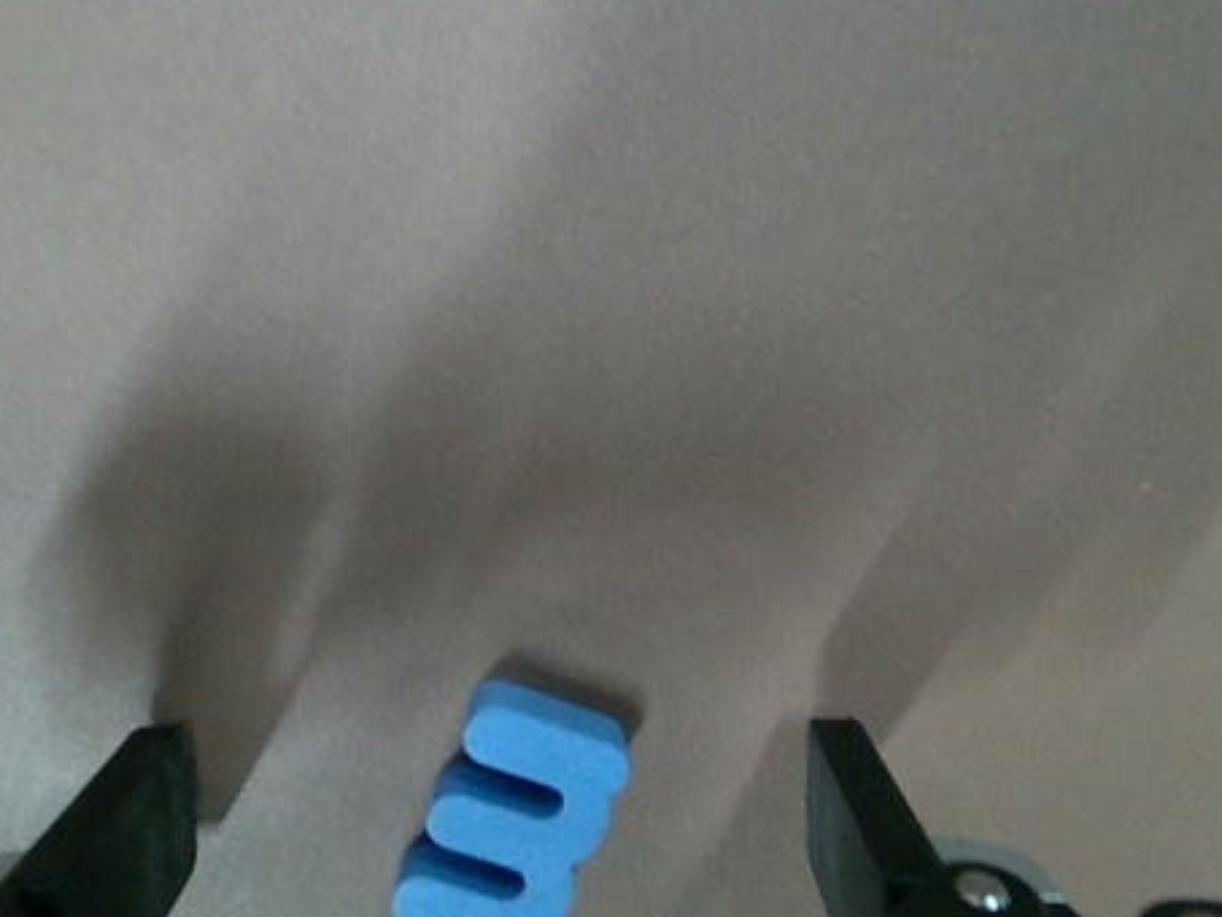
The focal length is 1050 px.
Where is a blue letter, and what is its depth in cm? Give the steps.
Position in the image: (516, 818)
Endpoints: (435, 790), (589, 857)
Size in pixels = √((589 - 435)² + (857 - 790)²) = 168 px
True size ≈ 2.4 cm
Distance from the camera = focal length × true size / size in pixels = 1050 × 2.4 / 168 = 15.0 cm
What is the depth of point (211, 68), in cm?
13.1
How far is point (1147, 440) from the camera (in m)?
0.151
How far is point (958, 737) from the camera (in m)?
0.158
